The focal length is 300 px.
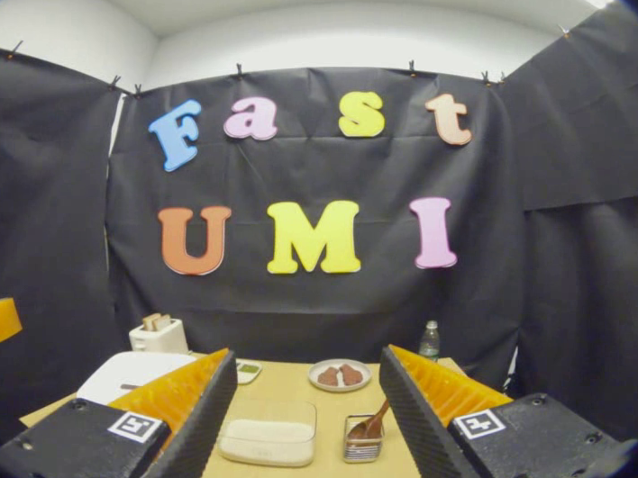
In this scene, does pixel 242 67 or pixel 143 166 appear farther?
pixel 242 67

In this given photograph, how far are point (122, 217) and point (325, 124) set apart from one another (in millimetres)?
1006

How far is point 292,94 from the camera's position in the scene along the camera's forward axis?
1.237 m

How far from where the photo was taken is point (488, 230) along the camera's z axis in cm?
109.7

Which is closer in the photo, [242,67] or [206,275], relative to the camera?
[206,275]

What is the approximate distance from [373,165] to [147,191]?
0.975 metres

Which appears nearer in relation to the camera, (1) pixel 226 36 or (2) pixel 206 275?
(2) pixel 206 275

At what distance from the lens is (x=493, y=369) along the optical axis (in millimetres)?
997

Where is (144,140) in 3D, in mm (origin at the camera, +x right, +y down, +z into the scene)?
(-771, -503, 1058)

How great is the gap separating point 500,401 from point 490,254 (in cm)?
119.7

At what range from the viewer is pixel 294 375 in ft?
2.821

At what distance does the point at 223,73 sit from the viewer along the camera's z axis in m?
1.257

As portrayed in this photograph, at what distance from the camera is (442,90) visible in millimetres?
1250

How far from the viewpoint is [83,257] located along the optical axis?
92.0 centimetres

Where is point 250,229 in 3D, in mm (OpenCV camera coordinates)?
(-274, -41, 1148)

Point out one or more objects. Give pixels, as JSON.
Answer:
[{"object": "wire chopstick holder", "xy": [361, 448]}]

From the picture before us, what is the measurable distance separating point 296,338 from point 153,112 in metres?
1.300

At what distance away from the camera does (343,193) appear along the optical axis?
117.7 cm
